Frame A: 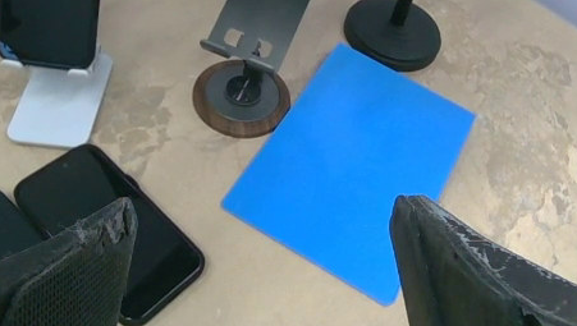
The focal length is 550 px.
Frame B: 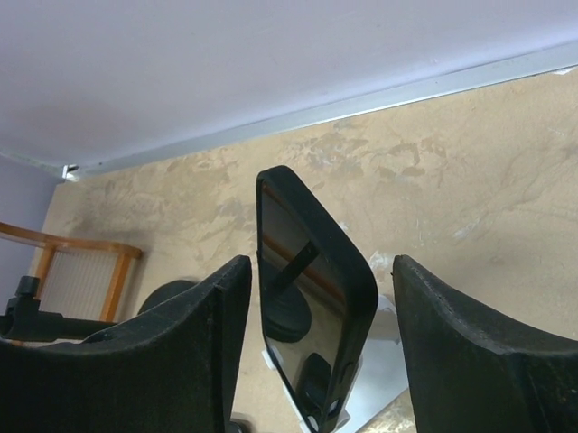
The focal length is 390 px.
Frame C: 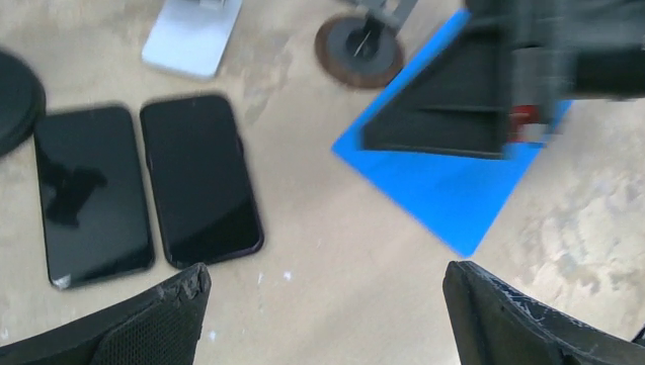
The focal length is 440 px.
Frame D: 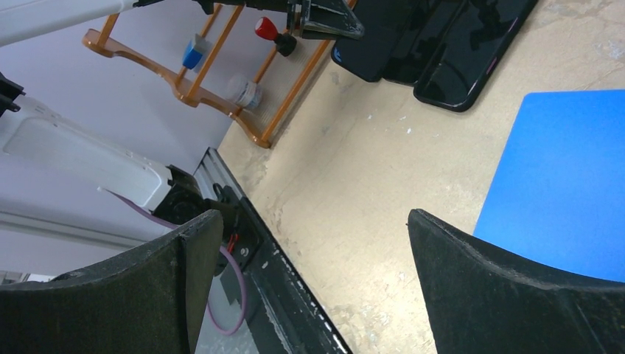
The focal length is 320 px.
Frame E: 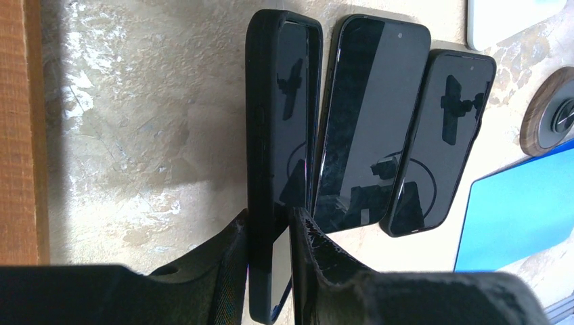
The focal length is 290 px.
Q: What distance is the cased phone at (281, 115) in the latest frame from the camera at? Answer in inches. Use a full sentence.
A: The depth of the cased phone at (281, 115) in the latest frame is 5.2in.
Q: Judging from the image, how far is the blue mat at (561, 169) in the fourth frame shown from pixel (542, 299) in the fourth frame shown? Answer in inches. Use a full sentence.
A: The distance separating the blue mat at (561, 169) in the fourth frame shown and pixel (542, 299) in the fourth frame shown is roughly 9.5in.
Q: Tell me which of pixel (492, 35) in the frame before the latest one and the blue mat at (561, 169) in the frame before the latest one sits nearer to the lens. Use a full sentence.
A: Comparing pixel (492, 35) in the frame before the latest one and the blue mat at (561, 169) in the frame before the latest one, the smaller distance from the camera belongs to the blue mat at (561, 169) in the frame before the latest one.
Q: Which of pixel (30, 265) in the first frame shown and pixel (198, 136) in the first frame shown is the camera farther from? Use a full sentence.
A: Of pixel (30, 265) in the first frame shown and pixel (198, 136) in the first frame shown, the more distant from the viewpoint is pixel (198, 136) in the first frame shown.
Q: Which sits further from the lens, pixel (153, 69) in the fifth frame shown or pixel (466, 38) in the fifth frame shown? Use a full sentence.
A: As for pixel (466, 38) in the fifth frame shown and pixel (153, 69) in the fifth frame shown, the farther away is pixel (466, 38) in the fifth frame shown.
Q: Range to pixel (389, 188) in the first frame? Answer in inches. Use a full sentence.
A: Pixel (389, 188) in the first frame lies at roughly 19.6in from the camera.
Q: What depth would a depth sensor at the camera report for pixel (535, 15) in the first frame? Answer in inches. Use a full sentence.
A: Pixel (535, 15) in the first frame has a depth from the camera of 27.4in.
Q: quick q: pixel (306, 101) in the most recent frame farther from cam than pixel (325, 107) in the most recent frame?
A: No
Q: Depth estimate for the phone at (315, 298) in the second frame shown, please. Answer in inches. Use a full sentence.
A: By my estimate, the phone at (315, 298) in the second frame shown is 5.7in from the camera.
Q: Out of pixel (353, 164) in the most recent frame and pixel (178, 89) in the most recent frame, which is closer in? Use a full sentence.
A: Of pixel (353, 164) in the most recent frame and pixel (178, 89) in the most recent frame, the lower depth value goes to pixel (178, 89) in the most recent frame.
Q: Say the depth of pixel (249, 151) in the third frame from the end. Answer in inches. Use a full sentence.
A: Seen from the camera, pixel (249, 151) in the third frame from the end lies at a depth of 15.3in.
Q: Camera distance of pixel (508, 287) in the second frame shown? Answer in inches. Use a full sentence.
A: Along the camera's viewing axis, pixel (508, 287) in the second frame shown is 9.7in out.
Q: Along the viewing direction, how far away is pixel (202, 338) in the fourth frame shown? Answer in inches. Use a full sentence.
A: Pixel (202, 338) in the fourth frame shown sits 21.0in from the camera.
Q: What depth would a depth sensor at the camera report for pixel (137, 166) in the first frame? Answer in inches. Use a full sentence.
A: The distance between the lens and pixel (137, 166) in the first frame is 18.6in.
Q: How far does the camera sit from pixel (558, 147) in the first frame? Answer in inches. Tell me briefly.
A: Pixel (558, 147) in the first frame sits 22.5in from the camera.
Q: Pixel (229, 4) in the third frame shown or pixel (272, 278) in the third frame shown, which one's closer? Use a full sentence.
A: From the camera's viewpoint, the closer of pixel (272, 278) in the third frame shown and pixel (229, 4) in the third frame shown is pixel (272, 278) in the third frame shown.
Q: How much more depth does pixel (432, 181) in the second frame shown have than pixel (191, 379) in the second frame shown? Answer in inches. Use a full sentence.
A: The depth of pixel (432, 181) in the second frame shown exceeds that of pixel (191, 379) in the second frame shown by 8.5in.
